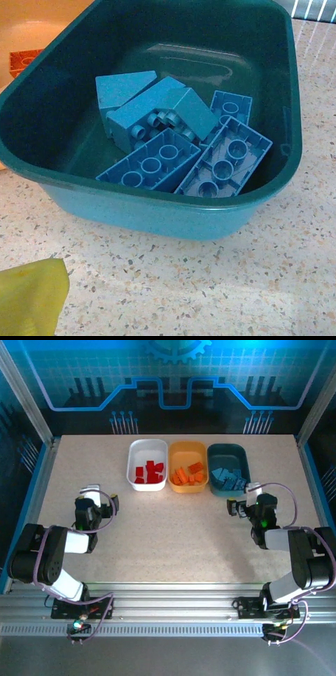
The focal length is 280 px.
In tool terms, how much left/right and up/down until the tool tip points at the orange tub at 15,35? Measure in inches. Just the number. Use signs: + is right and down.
(-8.4, -2.9)
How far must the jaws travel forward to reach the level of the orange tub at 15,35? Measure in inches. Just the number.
11.1
